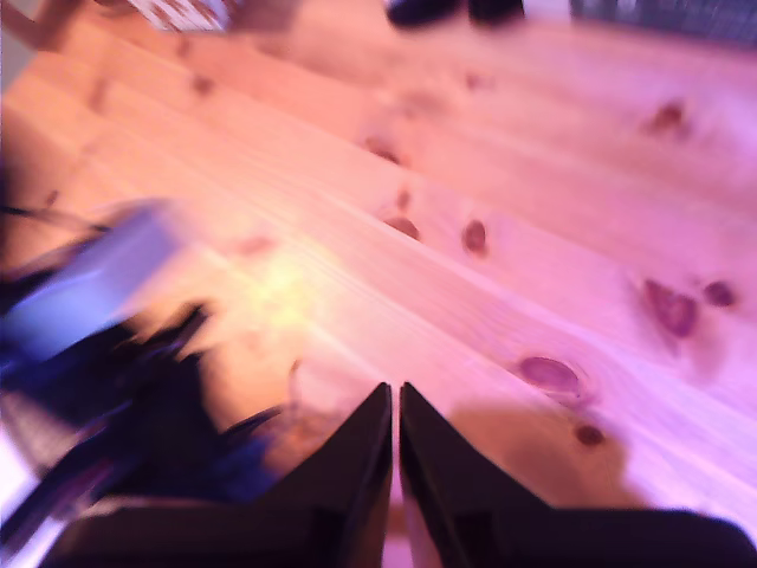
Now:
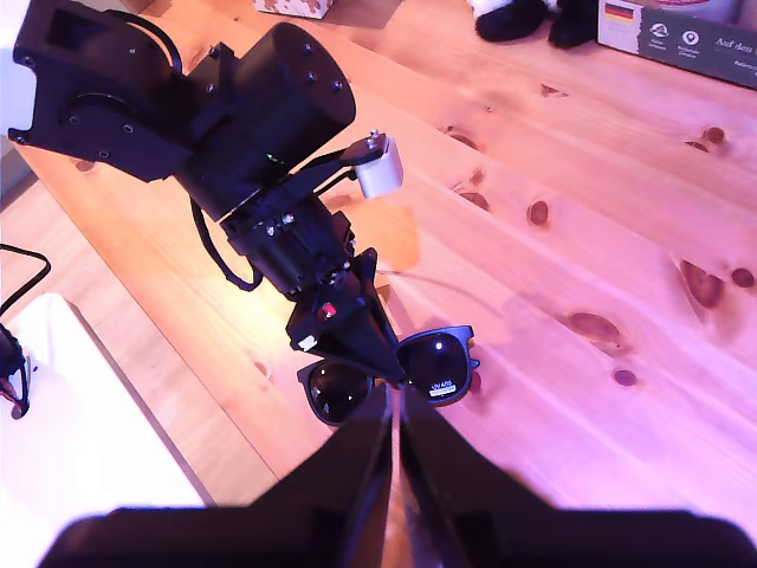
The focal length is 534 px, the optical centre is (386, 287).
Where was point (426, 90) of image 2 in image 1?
[340, 99]
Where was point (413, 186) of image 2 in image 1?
[332, 217]
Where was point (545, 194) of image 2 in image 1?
[481, 212]
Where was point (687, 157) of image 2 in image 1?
[641, 148]
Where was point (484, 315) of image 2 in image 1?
[424, 370]
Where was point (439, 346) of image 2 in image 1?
hidden
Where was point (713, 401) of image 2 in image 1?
[698, 460]
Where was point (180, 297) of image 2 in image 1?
hidden
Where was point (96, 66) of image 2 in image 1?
moved
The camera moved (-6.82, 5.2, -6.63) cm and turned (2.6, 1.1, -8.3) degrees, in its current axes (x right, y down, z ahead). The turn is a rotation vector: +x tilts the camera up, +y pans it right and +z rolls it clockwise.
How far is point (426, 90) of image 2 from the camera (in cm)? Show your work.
Match in image 1: (340, 99)
Lens distortion: small
Corrected for the turn = (340, 99) rotated by (-2.6, -1.1, 8.3) degrees = (356, 120)
Parallax in x = 356 − 426 = -70 px
Pixels from centre = 356 − 386 = -30 px
Depth = (focal length × move right − pixels from centre × move ahead) ÷ parallax = (534 × (-6.82) − (-30) × (-6.63)) ÷ (-70) = (-3641.88 − 198.9) ÷ (-70) = -3840.78 ÷ (-70) = 54.9 cm
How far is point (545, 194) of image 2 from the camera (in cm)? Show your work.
Match in image 1: (481, 212)
Lens distortion: small
Corrected for the turn = (481, 212) rotated by (-2.6, -1.1, 8.3) degrees = (478, 250)
Parallax in x = 478 − 545 = -67 px
Pixels from centre = 478 − 386 = 92 px
Depth = (focal length × move right − pixels from centre × move ahead) ÷ parallax = (534 × (-6.82) − 92 × (-6.63)) ÷ (-67) = (-3641.88 − (-609.96)) ÷ (-67) = -3031.92 ÷ (-67) = 45.3 cm
